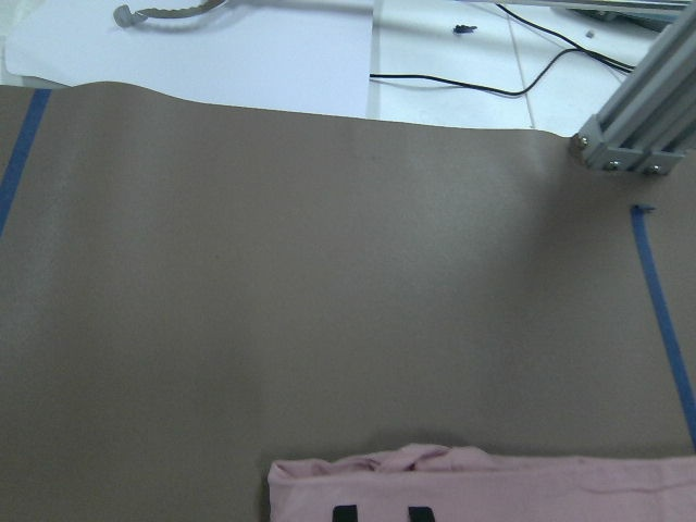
### So how much further back is the surface at (286,89) than the surface at (616,117), then (m)? Round it.
0.15 m.

### For the surface at (173,36) and the surface at (178,376), which is farther from the camera?
The surface at (173,36).

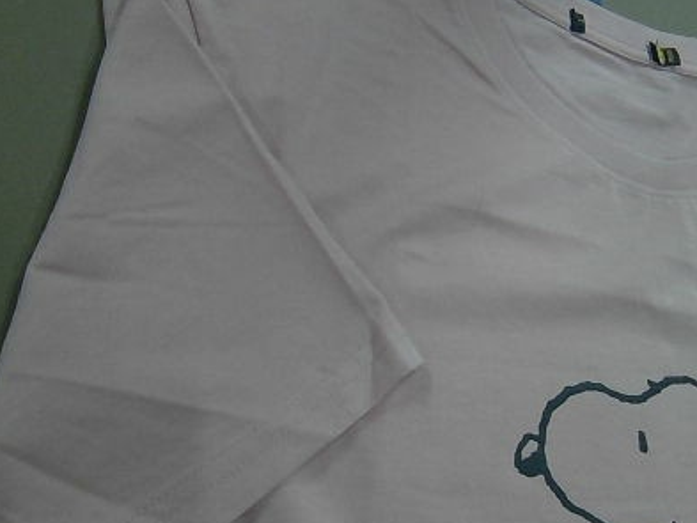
### So how much further back is the surface at (689,247) than the surface at (360,515), then (m)? Round it.
0.10 m.

### For the surface at (651,245) and the surface at (522,465), which is farther from the camera?
The surface at (651,245).

